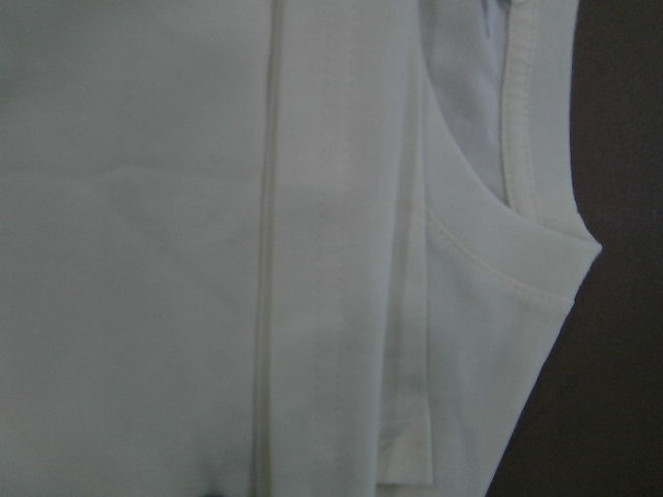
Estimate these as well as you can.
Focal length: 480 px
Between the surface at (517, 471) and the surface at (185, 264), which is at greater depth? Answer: The surface at (517, 471)
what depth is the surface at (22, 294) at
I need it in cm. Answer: About 11.8 centimeters
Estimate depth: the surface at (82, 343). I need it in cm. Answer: About 12.3 centimeters
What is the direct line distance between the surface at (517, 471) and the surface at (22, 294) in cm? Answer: About 16.6 centimeters
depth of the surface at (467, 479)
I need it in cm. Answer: About 16.2 centimeters
